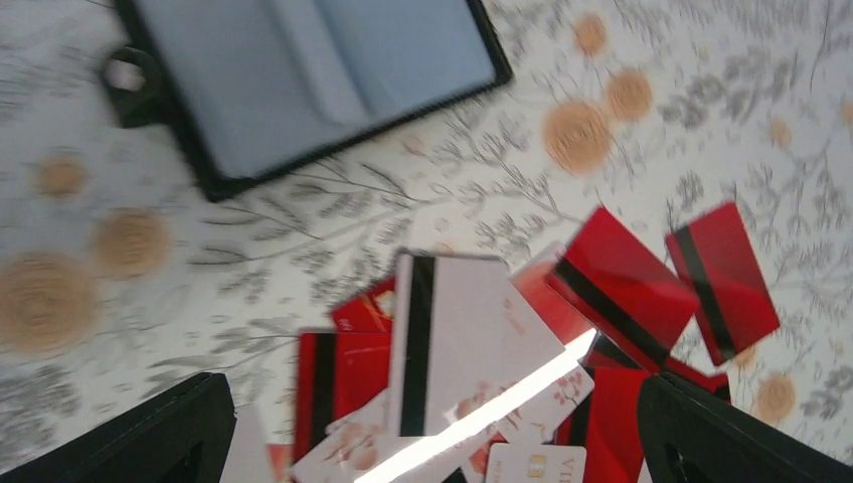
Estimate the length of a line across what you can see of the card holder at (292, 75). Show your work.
Real span: about 14.3 cm
Opposite edges: (111, 100), (458, 100)
Span in the image = 458 - 111 = 347 px
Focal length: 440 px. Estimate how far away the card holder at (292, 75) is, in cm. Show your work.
Distance from the camera = focal length * real span / span in the image = 440 * 14.3 / 347 = 18.1 cm
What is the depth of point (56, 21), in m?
0.18
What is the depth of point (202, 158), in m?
0.18
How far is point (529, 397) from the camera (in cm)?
22.2
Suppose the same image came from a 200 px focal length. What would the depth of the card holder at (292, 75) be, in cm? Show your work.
Distance from the camera = focal length * real span / span in the image = 200 * 14.3 / 347 = 8.2 cm
